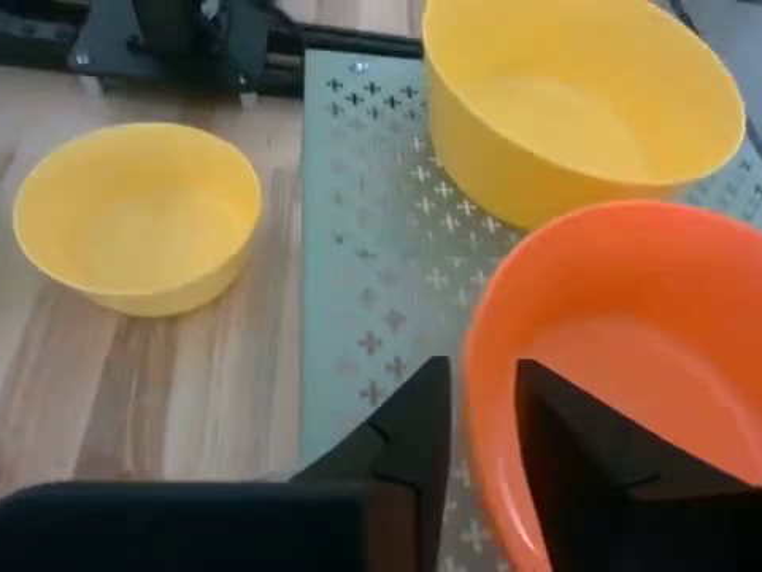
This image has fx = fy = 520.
From where the camera sits, is the yellow bowl at (137, 213) closer or farther than the orange bowl at (659, 301)?
Answer:
farther
The yellow bowl at (137, 213) is the destination. Which way should the orange bowl at (659, 301) be pushed: left or right?
Answer:
left
Measured from the yellow bowl at (137, 213), is the orange bowl at (659, 301) up or down in the camera frame?
Answer:
down
